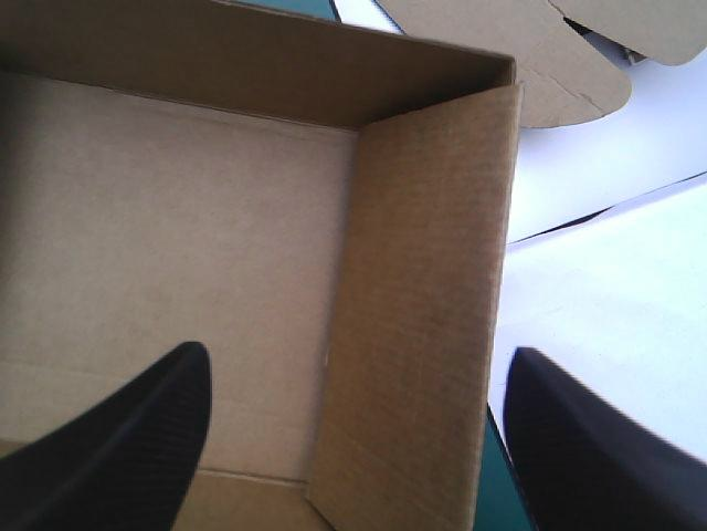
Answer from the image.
Tell me whether the box at [271, 187] is left or right of the end effector. Answer: left
Tell me whether the jaws would still fall short of the box at [271, 187] once pushed 6 centimetres along their axis. Answer: yep
